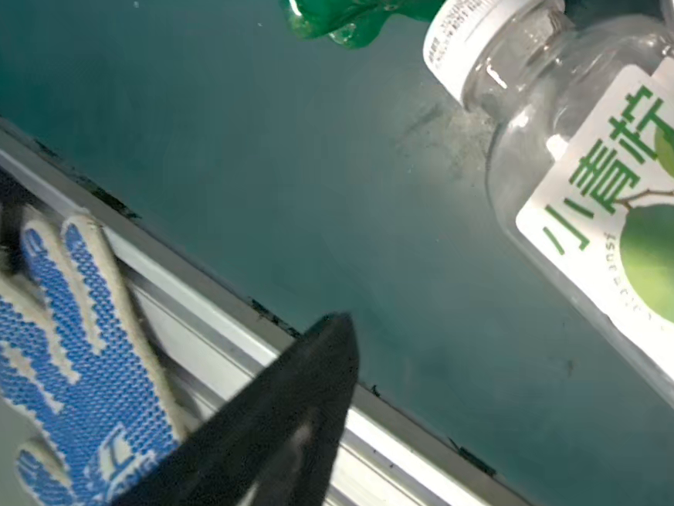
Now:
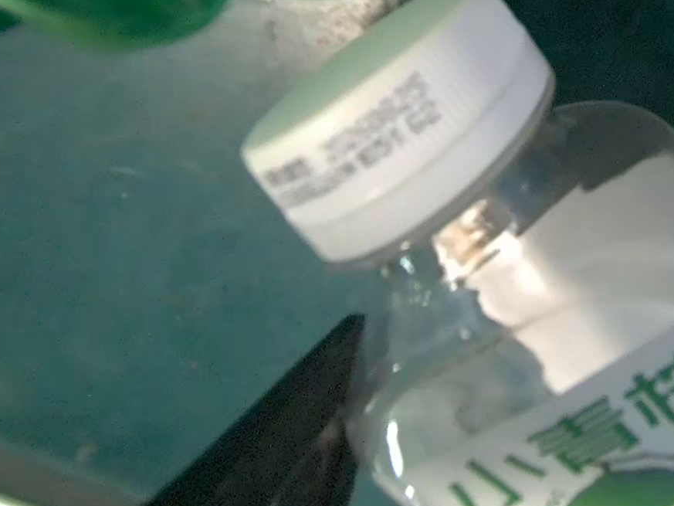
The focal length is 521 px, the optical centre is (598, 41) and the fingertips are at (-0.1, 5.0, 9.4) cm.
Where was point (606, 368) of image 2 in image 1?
[592, 118]
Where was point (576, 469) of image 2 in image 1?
[609, 207]
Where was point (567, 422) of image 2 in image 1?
[585, 163]
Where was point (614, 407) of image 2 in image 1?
[609, 147]
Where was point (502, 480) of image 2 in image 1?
[571, 223]
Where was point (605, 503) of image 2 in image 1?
[642, 239]
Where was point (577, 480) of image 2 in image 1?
[615, 219]
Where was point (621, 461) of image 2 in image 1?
[634, 198]
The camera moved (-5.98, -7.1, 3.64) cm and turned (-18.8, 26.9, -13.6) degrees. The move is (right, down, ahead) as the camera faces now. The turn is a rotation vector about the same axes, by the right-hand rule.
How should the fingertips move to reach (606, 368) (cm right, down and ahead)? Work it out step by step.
Same point in image 1: (592, 118)
Lens distortion: small
Corrected for the turn = (592, 118) rotated by (18.8, -26.9, 13.6) degrees = (326, -95)
Shift in y = -95 − 368 = -463 px
Pixels from centre = -95 − 41 = -136 px
Depth = (focal length × move down − pixels from centre × move ahead) / shift = (521 × (-7.1) − (-136) × 3.64) / (-463) = (-3699.1 − (-495.04)) / (-463) = -3204.06 / (-463) = 6.9 cm
Right of the camera ≈ 0.1 cm
Down from the camera ≈ 4.1 cm
Offset = (right, down, depth) − fingertips = (0.1, 4.1, 6.9) − (-0.1, 5.0, 9.4) = (0.2, -0.9, -2.5) cm
Would the fingertips close on that exact spot? no
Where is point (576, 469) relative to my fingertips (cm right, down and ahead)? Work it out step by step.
Same point in image 1: (609, 207)
Lens distortion: small
Corrected for the turn = (609, 207) rotated by (18.8, -26.9, 13.6) degrees = (330, 5)
Shift in y = 5 − 469 = -464 px
Pixels from centre = 5 − 41 = -36 px
Depth = (focal length × move down − pixels from centre × move ahead) / shift = (521 × (-7.1) − (-36) × 3.64) / (-464) = (-3699.1 − (-131.04)) / (-464) = -3568.06 / (-464) = 7.7 cm
Right of the camera ≈ -0.3 cm
Down from the camera ≈ 5.9 cm
Offset = (right, down, depth) − fingertips = (-0.3, 5.9, 7.7) − (-0.1, 5.0, 9.4) = (-0.2, 0.9, -1.7) cm
Would the fingertips close on that exact spot? yes
